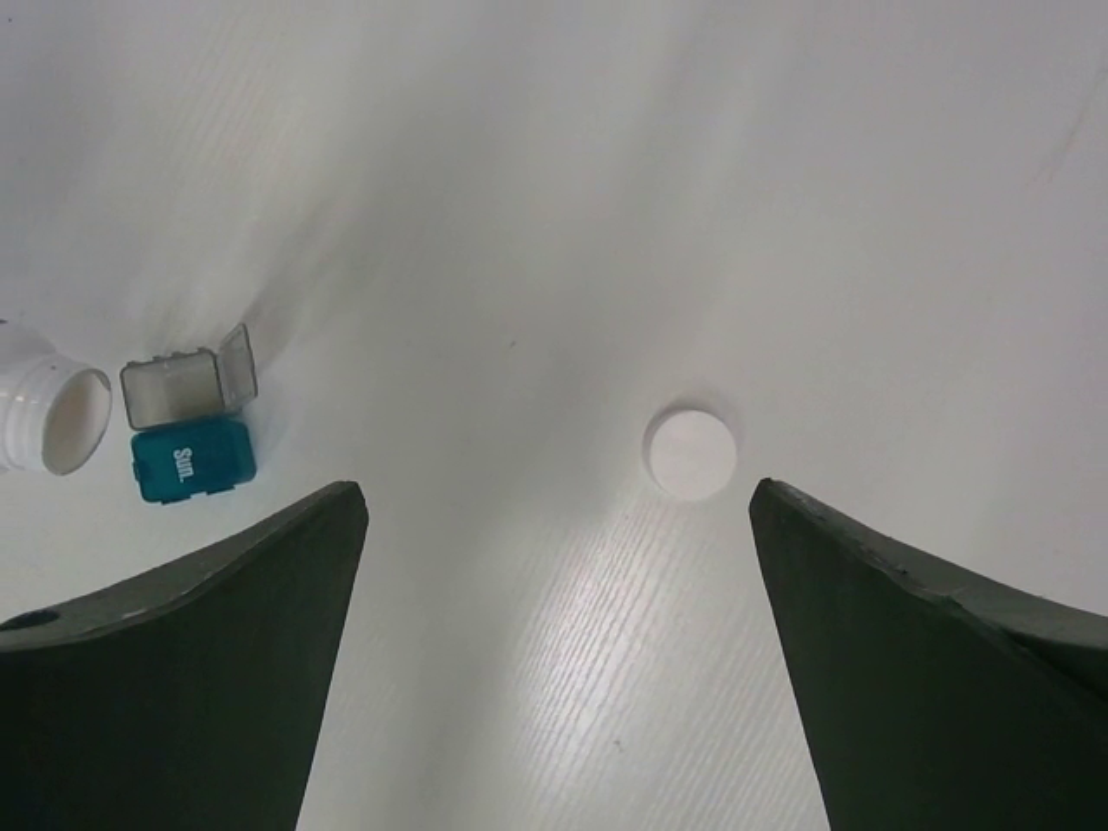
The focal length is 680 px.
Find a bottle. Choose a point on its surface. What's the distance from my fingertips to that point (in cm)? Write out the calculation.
Where the fingertips would meet: pixel (556, 496), depth ≈ 14.9 cm
Bottle: pixel (56, 399), depth ≈ 20.4 cm
Ahead = object depth - fingertip depth = 20.4 - 14.9 = 5.5 cm
Right of the fingertips ≈ -15.3 cm
Down from the fingertips ≈ -2.3 cm
Total distance = √(ahead² + right² + down²) = √(5.5² + (-15.3)² + (-2.3)²) = 16.4 cm
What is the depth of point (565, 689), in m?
0.297
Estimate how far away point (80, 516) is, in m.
0.284
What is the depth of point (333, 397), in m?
0.293
